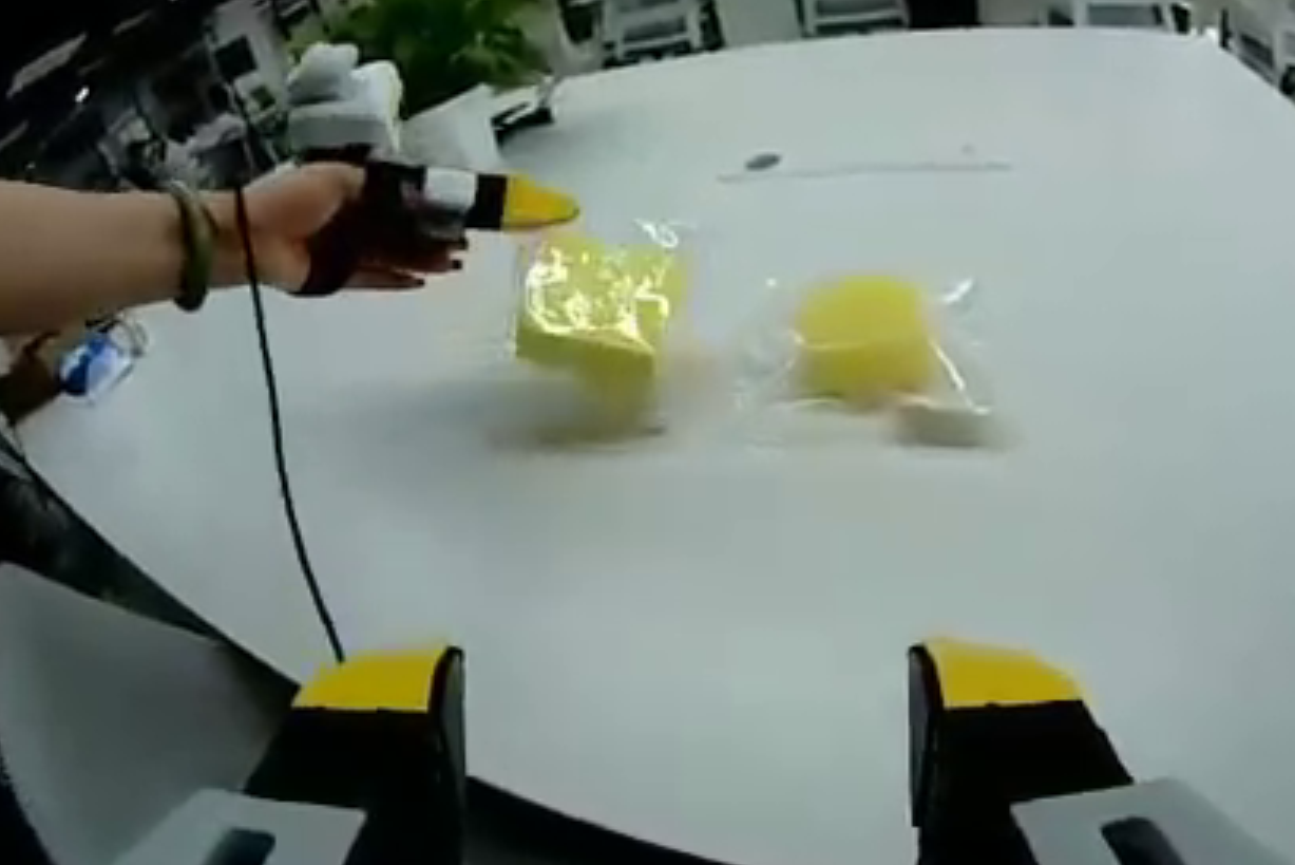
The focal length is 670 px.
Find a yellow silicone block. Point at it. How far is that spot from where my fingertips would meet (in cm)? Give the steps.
Where the fingertips would meet: at (740, 633), depth ≈ 12.8 cm
Yellow silicone block: at (859, 324), depth ≈ 36.1 cm
Forward = object depth − fingertip depth = 36.1 − 12.8 = 23.3 cm
Right of the fingertips ≈ 8.5 cm
Down from the fingertips ≈ -7.5 cm
Total distance = √(forward² + right² + down²) = √(23.3² + 8.5² + (-7.5)²) = 25.9 cm
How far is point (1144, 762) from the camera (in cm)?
17.1
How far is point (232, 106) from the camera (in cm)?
457.9
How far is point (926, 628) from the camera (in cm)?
25.1
